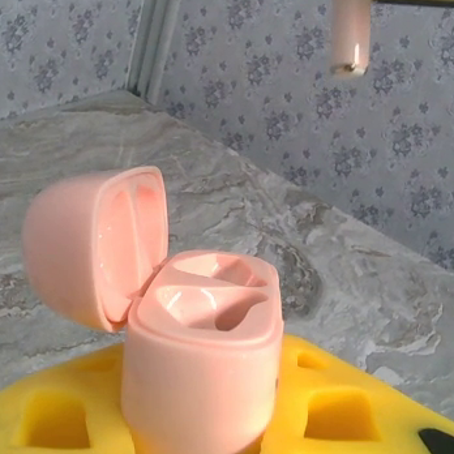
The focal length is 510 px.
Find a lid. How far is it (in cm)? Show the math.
Location: (94, 227)
Edges: (89, 175), (105, 329)
Size in pixels = sqrt((105 - 89)^2 + (329 - 175)^2) = 155 px
Physical size: about 1.9 cm
Distance from the camera = focal length * physical size / size in pixels = 510 * 1.9 / 155 = 6.3 cm
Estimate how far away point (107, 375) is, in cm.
7.3
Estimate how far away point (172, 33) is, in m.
0.82
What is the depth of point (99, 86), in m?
0.80
